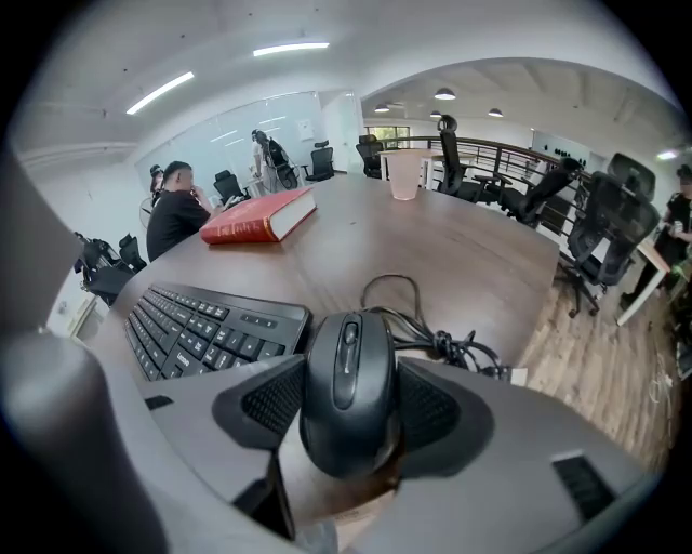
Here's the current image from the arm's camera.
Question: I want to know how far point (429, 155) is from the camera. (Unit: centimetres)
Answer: approximately 142.5 cm

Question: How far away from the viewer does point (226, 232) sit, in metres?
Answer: approximately 0.292 m

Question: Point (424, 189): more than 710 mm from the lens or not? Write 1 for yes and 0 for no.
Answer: 0

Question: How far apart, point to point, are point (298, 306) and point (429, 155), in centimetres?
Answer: approximately 208.6 cm

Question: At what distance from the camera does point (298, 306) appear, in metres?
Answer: approximately 0.142 m

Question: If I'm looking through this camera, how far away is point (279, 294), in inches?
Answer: approximately 7.2 in

